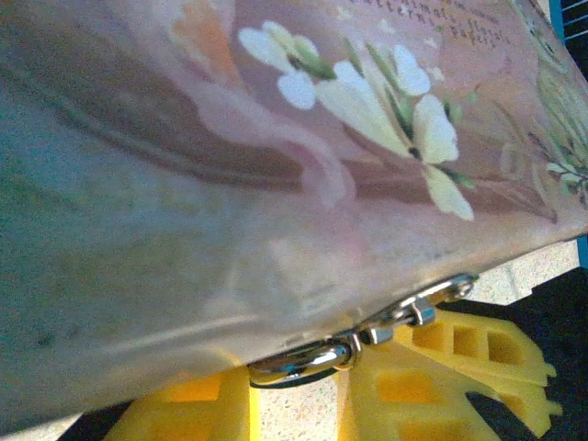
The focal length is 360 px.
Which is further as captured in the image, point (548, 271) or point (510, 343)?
point (548, 271)

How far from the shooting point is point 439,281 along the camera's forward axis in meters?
0.075

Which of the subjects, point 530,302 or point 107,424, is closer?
point 107,424

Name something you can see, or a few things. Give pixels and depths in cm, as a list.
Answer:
- pink tin [276,137]: 6.3 cm

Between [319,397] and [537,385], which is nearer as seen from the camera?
[537,385]

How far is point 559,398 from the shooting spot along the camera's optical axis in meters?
0.109

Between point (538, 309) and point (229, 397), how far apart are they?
0.138 m

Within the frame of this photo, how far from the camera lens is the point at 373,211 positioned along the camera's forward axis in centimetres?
6.9

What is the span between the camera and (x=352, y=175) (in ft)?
0.225

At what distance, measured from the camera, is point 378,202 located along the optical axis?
0.229 ft

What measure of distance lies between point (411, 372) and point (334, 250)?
3.0cm

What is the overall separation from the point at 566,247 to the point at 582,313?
40.7cm

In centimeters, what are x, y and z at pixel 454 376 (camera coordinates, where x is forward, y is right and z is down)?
(6.8, 3.1, 3.0)

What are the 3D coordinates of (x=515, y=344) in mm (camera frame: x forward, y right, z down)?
(117, 73, 41)

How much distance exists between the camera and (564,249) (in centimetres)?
45.1

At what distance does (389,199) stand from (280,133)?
0.99 inches

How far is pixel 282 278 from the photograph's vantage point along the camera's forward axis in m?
0.060

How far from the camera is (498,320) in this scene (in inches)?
4.82
